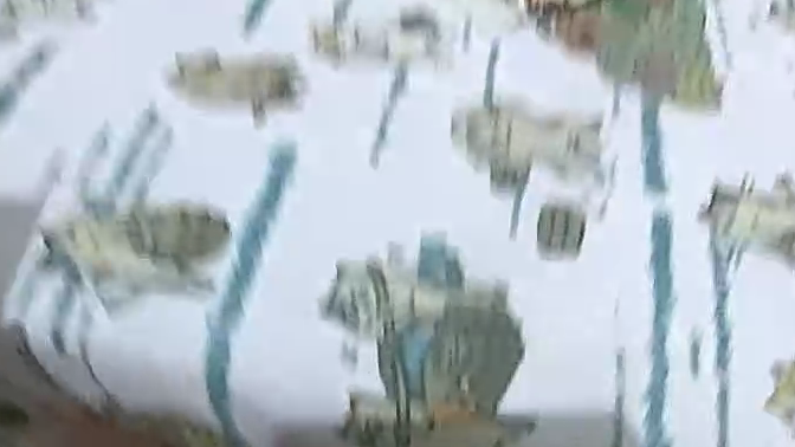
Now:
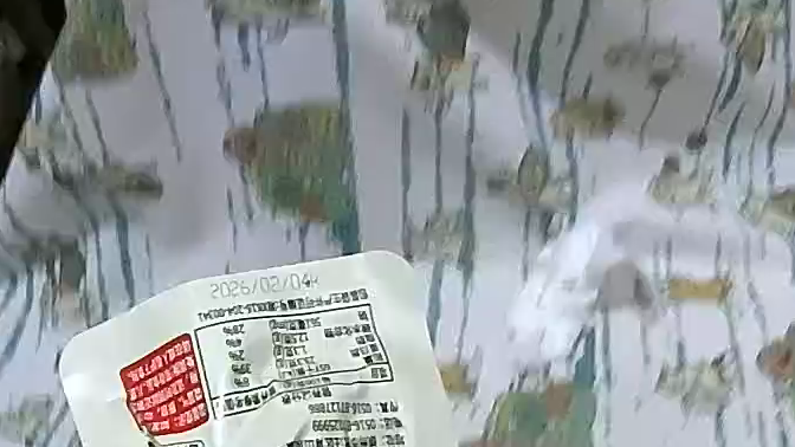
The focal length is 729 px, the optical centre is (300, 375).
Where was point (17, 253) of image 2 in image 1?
out of view
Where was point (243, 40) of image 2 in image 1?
out of view
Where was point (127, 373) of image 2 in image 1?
moved
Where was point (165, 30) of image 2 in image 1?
out of view
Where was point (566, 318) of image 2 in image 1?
out of view
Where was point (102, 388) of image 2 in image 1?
moved
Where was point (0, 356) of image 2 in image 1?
out of view
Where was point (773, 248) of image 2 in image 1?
out of view
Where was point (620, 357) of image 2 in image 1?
out of view
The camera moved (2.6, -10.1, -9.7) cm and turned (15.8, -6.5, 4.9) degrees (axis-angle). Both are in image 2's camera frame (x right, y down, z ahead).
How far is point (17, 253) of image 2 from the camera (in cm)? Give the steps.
In image 1: out of view, so can't triangulate
Estimated depth ≈ 42.2 cm
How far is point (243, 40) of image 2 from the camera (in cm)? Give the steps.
In image 1: out of view, so can't triangulate
Estimated depth ≈ 30.3 cm
